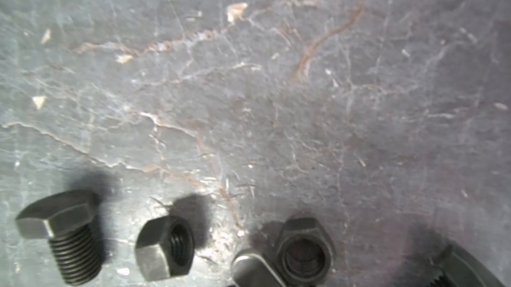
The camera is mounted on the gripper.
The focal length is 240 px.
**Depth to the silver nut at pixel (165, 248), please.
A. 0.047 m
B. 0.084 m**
B

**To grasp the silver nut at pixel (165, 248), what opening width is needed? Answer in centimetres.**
2.2 cm

